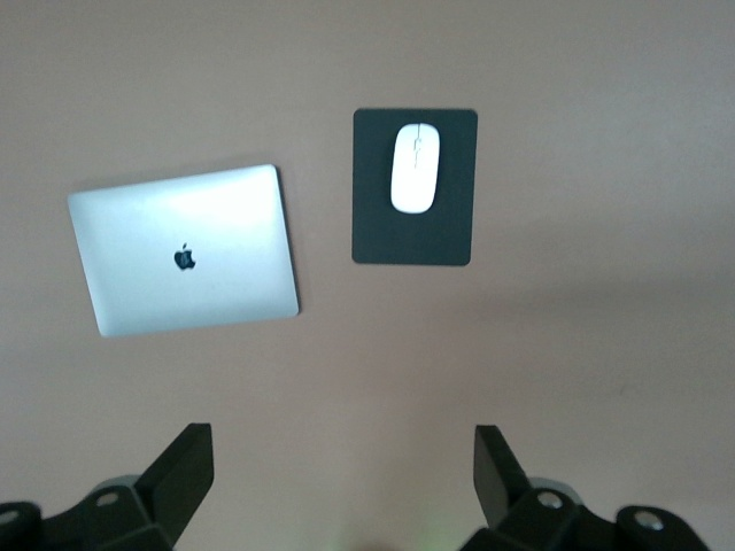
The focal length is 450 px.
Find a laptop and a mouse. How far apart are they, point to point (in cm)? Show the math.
Laptop: pixel (185, 249), depth: about 62.6 cm
Mouse: pixel (412, 168), depth: about 58.0 cm
Difference in the image plane: about 33.2 cm
Depth difference = 62.6 - 58.0 = 4.6 cm
Distance = sqrt(difference in the image plane^2 + depth difference^2) = sqrt(33.2^2 + 4.6^2) = 33.5 cm
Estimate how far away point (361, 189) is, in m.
0.608
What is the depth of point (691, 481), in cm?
66.1
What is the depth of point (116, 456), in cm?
69.9
